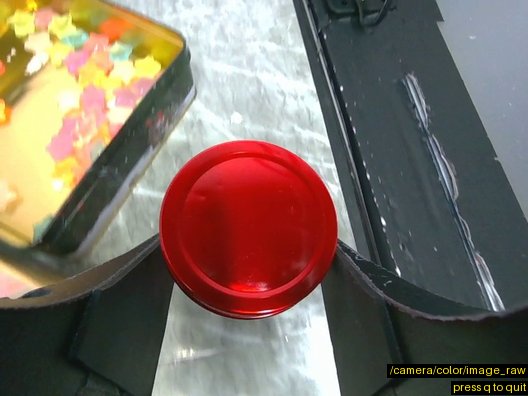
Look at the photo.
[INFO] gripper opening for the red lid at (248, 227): 6.2 centimeters.
